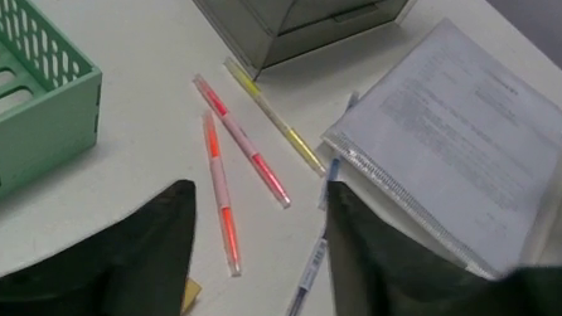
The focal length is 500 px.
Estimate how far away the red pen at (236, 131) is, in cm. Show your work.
True size ≈ 15.5 cm
Endpoints: (196, 75), (289, 205)
Size in pixels = √((289 − 196)² + (205 − 75)²) = 160 px
Distance from the camera = focal length × true size ÷ size in pixels = 500 × 15.5 ÷ 160 = 48.4 cm
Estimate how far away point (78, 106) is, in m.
0.35
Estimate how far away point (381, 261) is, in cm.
9.0
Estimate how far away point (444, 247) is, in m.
0.47
